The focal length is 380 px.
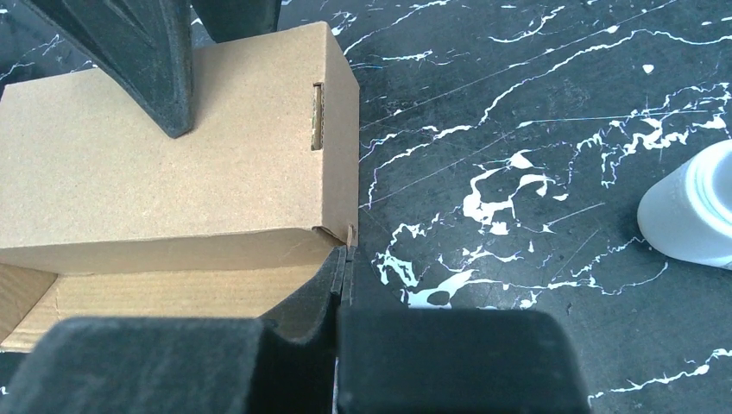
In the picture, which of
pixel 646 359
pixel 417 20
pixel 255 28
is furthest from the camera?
pixel 417 20

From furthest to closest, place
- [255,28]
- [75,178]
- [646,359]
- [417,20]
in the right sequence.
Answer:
[417,20] > [255,28] > [75,178] > [646,359]

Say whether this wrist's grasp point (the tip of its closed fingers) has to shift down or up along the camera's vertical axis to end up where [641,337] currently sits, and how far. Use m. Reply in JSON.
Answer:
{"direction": "down", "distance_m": 0.032}

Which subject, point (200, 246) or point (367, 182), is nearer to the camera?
point (200, 246)

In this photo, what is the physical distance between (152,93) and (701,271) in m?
0.228

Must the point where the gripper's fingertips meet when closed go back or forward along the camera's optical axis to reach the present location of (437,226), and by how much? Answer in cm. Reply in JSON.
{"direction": "forward", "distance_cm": 2.7}

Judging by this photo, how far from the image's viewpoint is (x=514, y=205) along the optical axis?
0.170 m

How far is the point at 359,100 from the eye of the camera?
0.204m

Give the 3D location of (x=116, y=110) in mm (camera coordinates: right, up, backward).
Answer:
(-116, 46, -172)

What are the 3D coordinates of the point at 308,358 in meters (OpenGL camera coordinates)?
(-0.007, -0.019, -0.047)

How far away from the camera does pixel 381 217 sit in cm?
18.3

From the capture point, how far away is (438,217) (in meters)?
0.177

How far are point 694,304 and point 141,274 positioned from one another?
25.5cm

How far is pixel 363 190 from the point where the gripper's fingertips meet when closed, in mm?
49

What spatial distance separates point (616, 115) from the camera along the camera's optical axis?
0.561 feet

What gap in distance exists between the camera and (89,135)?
0.171 meters

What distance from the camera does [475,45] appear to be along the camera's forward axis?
0.649 feet

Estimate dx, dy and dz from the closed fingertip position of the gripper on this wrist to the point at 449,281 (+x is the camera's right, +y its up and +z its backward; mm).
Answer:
(45, -14, -18)

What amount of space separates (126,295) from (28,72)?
208 mm

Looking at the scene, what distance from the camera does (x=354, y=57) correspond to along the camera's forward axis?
0.699ft

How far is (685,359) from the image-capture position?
0.140 metres

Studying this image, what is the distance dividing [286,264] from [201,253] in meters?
0.038

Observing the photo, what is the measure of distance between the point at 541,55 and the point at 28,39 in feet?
1.213

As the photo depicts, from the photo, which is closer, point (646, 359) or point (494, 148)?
point (646, 359)

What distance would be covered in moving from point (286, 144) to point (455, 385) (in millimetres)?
129

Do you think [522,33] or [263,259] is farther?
[522,33]

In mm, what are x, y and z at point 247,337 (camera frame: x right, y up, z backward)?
(-10, -11, -33)
